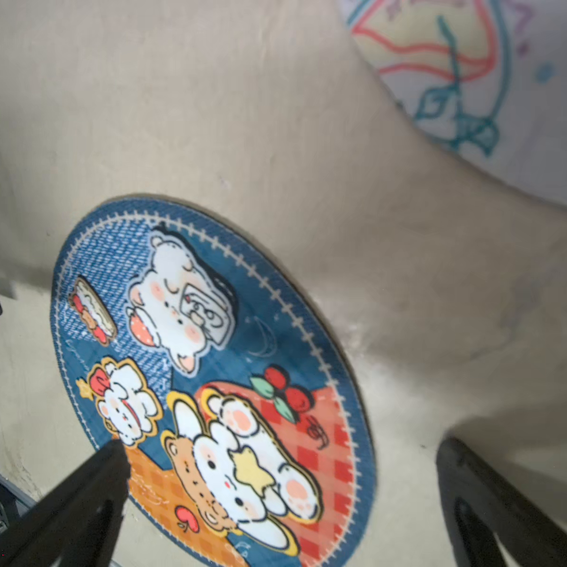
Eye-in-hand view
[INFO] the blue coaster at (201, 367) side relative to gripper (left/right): Left
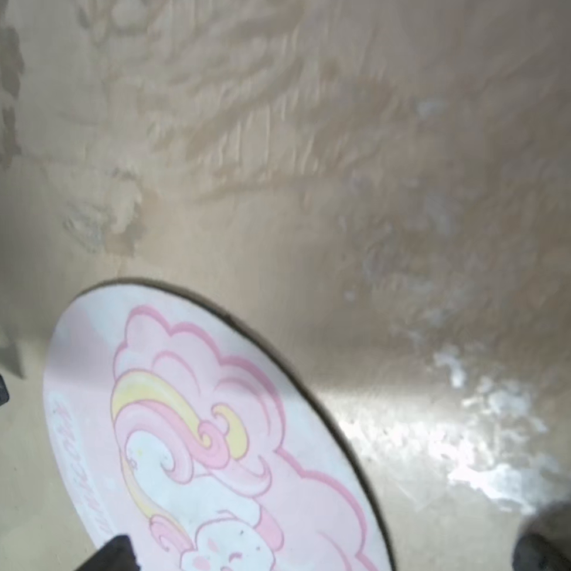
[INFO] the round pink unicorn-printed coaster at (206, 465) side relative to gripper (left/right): Left
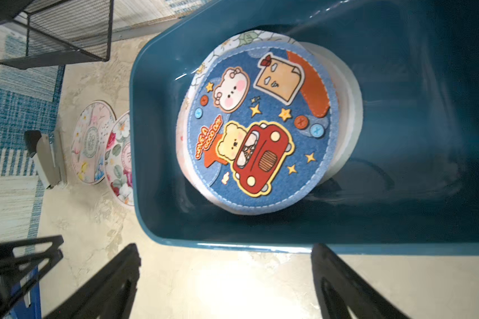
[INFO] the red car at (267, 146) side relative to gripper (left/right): Right
